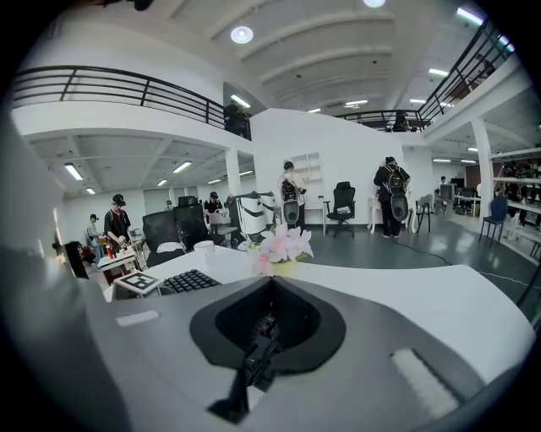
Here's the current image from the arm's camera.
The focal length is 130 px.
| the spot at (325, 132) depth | 250.4 centimetres |
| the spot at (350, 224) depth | 264.7 centimetres |
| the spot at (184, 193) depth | 507.3 centimetres |
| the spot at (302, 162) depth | 284.3 centimetres |
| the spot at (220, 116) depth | 262.0 centimetres |
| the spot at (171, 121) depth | 157.6 centimetres |
